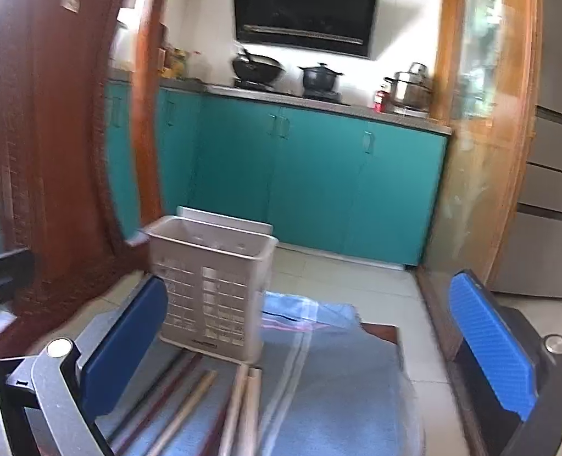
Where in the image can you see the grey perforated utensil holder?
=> (212, 286)
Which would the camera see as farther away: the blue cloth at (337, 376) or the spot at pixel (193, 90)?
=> spot at pixel (193, 90)
